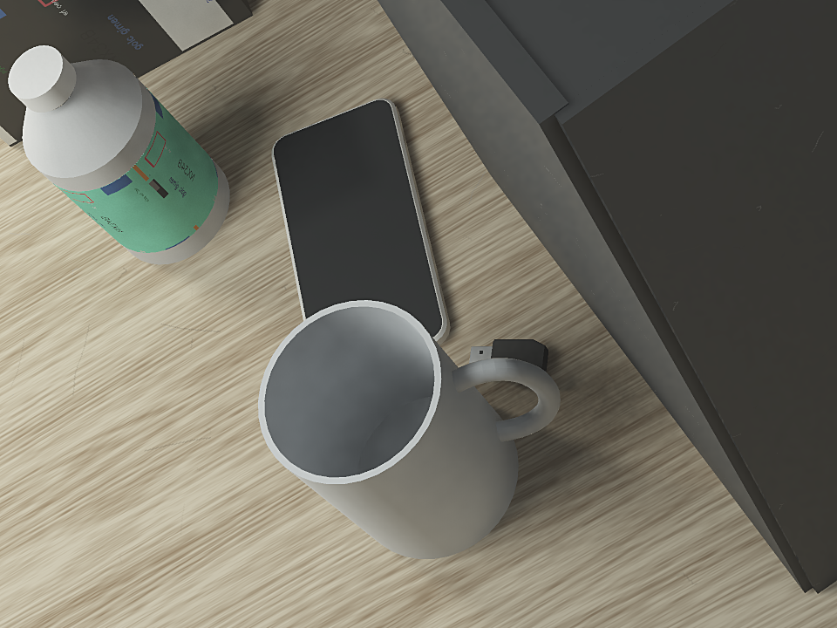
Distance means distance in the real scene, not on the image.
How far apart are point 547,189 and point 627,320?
0.092 m

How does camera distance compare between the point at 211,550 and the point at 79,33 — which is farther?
the point at 79,33

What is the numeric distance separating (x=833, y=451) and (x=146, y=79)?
51.7cm

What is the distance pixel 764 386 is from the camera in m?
0.563

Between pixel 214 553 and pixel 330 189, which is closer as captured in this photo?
pixel 214 553

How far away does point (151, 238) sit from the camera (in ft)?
3.010

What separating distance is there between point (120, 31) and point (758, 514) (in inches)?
19.24

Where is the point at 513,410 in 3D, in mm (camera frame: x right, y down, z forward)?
(46, 47, 836)

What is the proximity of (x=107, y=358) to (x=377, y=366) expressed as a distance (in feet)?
0.625

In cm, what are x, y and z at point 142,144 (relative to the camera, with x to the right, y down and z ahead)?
(-13.8, -8.5, 86.5)

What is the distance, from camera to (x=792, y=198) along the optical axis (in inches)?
18.89

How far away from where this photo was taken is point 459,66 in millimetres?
531

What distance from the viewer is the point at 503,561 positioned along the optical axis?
2.645 ft

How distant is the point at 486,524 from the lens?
0.807 metres

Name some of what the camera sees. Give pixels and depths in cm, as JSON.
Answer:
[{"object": "phone", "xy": [357, 216], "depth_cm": 90.4}, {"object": "bottle", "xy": [119, 154], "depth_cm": 85.6}]

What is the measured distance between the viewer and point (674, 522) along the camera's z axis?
785 mm

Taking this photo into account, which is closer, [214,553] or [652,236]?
[652,236]

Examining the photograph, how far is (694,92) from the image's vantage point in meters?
0.417
